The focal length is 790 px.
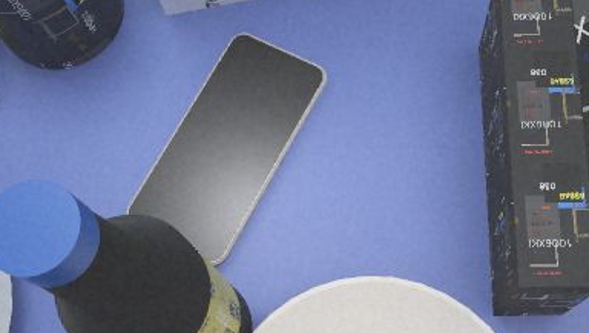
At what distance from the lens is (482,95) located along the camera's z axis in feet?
1.57

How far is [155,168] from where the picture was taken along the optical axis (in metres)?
0.48

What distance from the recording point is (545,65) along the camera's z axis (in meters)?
0.40

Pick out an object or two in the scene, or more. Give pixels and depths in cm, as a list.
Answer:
- box (536, 149): 38.1 cm

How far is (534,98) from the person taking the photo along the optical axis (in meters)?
0.39

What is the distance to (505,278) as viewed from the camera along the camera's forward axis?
0.40 meters

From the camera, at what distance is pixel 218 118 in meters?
0.49

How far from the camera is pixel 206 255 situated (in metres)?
0.46
